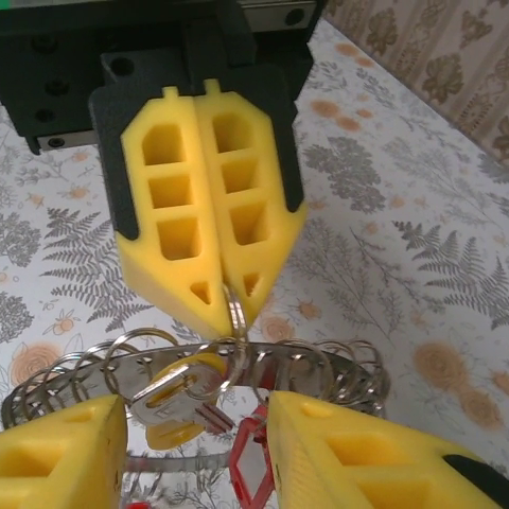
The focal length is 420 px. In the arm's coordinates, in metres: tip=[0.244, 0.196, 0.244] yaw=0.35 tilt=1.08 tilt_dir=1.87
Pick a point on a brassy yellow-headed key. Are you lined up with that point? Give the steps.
Brassy yellow-headed key: at (172, 435)
Spot straight below the gripper: (186, 448)
Error right in the picture ≈ -0.005 m
Error up in the picture ≈ 0.004 m
Picture right, in the arm's axes = (cos(yaw), sin(yaw)) = (cos(0.35), sin(0.35)) = (0.939, 0.343)
Picture up, in the arm's axes = (-sin(yaw), cos(yaw)) = (-0.343, 0.939)
Move = error right · picture right + error up · picture up = -0.005 · (0.939, 0.343) + 0.004 · (-0.343, 0.939) = (-0.006, 0.002) m
Target = tip + move = (0.244, 0.196) + (-0.006, 0.002) = (0.238, 0.198) m
Length of the move = √((-0.006)² + 0.002²) = 0.006 m
Lined up (within 0.02 m)? 0.006 < 0.02, so yes
